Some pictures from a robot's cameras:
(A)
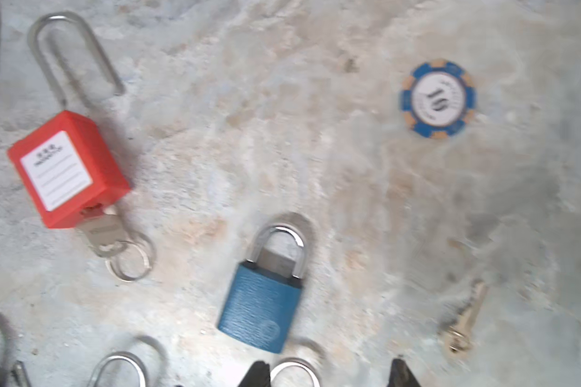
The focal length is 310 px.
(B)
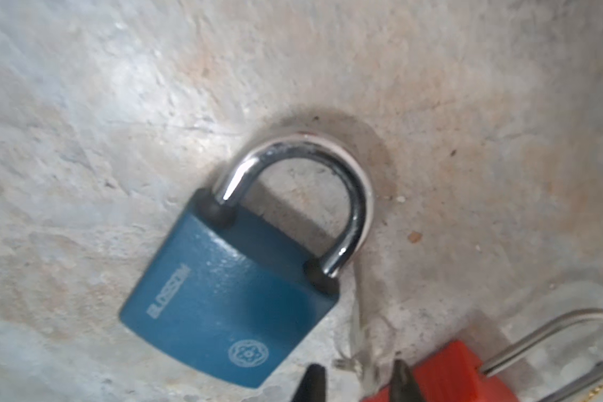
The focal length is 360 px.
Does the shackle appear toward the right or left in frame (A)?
left
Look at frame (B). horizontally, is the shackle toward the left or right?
right
